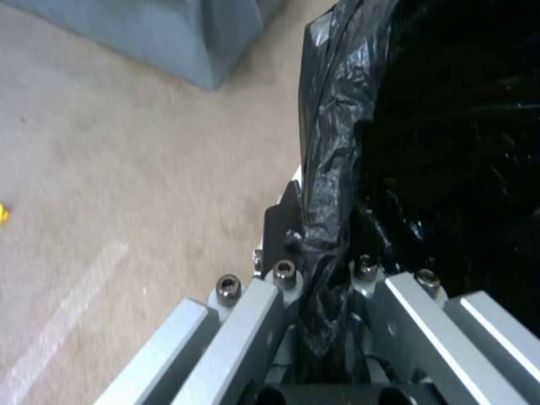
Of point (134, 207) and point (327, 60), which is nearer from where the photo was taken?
point (327, 60)

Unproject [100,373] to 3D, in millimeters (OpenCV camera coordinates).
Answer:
(-274, 204, 435)

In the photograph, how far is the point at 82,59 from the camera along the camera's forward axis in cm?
80.7

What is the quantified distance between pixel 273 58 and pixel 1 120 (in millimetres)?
730

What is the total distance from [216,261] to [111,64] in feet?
1.97

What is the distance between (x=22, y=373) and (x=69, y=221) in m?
0.22

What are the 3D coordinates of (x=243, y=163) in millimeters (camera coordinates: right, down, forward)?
(-62, -71, 641)

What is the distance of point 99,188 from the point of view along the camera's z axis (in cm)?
60.5

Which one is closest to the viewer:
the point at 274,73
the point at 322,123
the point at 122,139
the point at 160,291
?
the point at 322,123

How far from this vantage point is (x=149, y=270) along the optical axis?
522 millimetres

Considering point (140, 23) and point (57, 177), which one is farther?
point (140, 23)

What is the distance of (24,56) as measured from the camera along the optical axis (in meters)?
0.82

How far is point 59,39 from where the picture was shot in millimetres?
851

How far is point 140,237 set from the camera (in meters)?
0.55

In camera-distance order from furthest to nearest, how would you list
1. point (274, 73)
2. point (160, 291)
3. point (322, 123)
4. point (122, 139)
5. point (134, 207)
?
point (274, 73)
point (122, 139)
point (134, 207)
point (160, 291)
point (322, 123)

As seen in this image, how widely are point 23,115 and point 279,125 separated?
2.196 ft

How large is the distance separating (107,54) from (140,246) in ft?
1.77

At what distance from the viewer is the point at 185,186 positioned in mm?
611

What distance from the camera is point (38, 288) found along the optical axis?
499 mm

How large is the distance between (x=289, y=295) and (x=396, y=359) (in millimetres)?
37

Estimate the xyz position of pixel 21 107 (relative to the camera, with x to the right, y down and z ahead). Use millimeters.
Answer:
(-665, -194, 719)

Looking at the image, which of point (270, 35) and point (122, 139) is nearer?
point (122, 139)

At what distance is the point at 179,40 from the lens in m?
0.68
